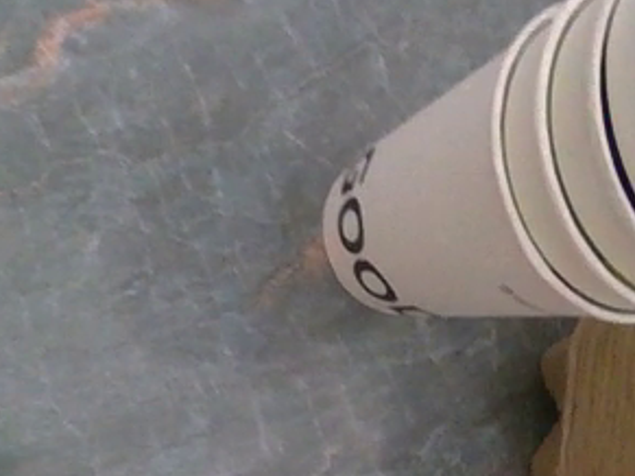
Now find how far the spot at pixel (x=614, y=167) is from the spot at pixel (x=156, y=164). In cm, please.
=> roughly 15.7 centimetres
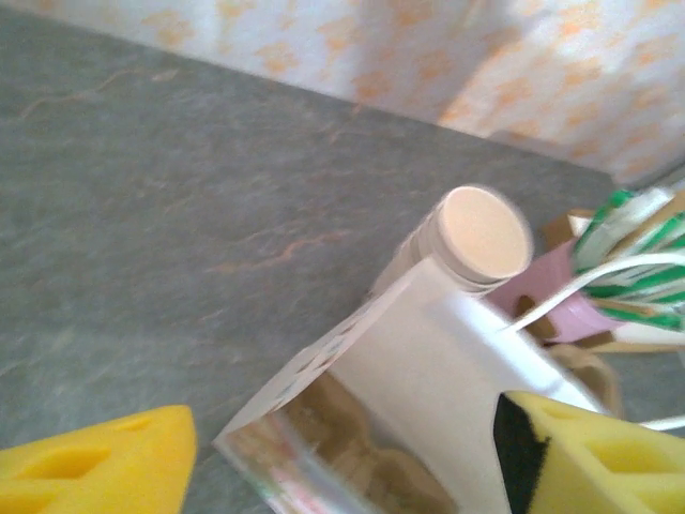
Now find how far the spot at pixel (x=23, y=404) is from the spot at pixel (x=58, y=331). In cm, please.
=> roughly 6.5 centimetres
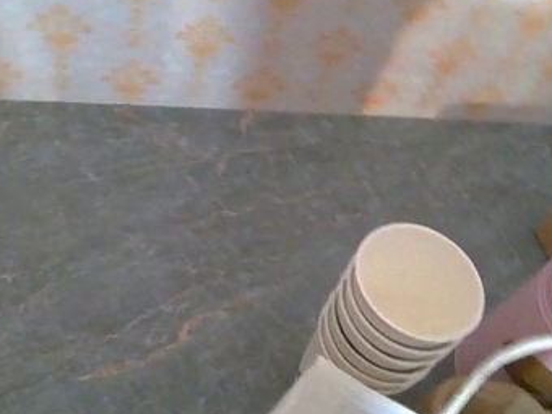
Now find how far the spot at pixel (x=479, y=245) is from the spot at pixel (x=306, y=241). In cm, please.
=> roughly 20.2 centimetres
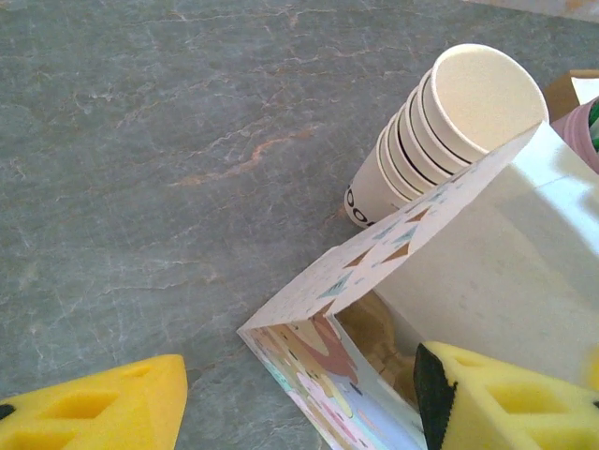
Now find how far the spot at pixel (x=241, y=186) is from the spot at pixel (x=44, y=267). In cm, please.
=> roughly 19.5 centimetres
